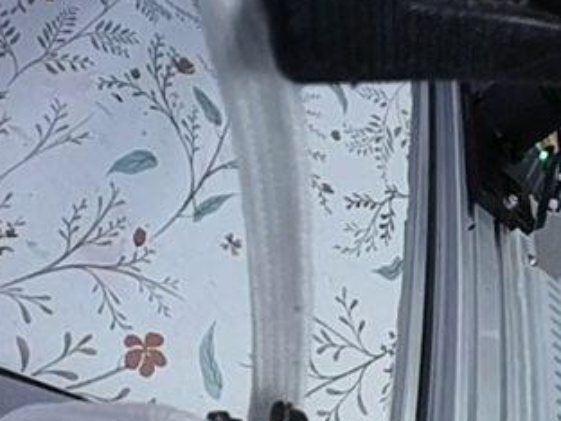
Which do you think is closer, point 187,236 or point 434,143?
point 187,236

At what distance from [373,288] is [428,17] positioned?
0.850 ft

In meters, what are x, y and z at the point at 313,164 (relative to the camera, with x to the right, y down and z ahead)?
(0.018, -0.025, 0.329)

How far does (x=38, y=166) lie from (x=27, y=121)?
2.1 cm

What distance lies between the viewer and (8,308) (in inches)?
7.62

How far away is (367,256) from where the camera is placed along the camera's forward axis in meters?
0.322

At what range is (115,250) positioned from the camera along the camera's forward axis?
0.759 feet

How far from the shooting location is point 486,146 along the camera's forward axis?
0.454 metres

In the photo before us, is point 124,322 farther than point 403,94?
No

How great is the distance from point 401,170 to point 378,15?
1.087 feet

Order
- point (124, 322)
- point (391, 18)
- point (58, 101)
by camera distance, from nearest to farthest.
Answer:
point (391, 18) → point (124, 322) → point (58, 101)

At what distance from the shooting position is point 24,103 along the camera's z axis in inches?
9.22

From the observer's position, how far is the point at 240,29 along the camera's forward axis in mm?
60

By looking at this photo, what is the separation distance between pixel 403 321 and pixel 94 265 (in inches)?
6.52

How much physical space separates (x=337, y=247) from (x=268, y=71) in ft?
0.820

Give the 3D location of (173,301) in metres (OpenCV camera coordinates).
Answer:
(-0.042, 0.036, 0.237)

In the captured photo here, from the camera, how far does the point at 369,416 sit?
0.269m

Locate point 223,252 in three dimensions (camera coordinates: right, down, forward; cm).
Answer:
(-2.4, 1.8, 26.4)

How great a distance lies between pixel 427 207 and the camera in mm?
380

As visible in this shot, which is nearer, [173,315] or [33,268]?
[33,268]

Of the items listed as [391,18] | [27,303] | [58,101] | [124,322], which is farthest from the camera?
[58,101]

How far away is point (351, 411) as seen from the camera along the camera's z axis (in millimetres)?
265

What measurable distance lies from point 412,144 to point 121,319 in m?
0.253
